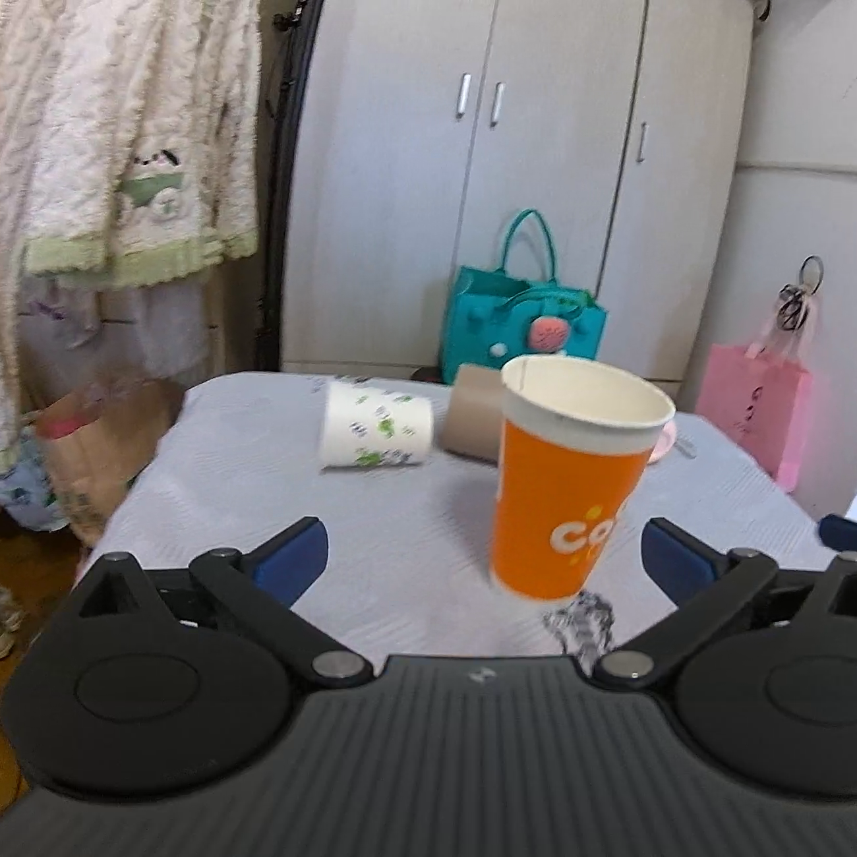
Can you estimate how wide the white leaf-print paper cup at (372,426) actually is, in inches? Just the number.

2.3

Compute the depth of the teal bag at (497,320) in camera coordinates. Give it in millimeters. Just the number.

876

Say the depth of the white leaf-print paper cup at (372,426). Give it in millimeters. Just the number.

352

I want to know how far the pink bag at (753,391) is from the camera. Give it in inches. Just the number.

38.4

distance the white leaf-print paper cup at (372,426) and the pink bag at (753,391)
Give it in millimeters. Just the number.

929

